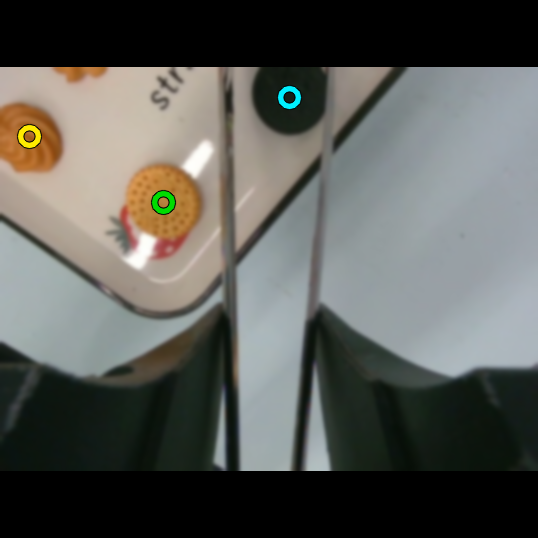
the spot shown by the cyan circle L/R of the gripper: right
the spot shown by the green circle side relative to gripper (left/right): left
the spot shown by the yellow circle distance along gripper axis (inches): 4.3
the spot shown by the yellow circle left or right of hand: left
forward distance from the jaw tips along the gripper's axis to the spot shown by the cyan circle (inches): 5.0
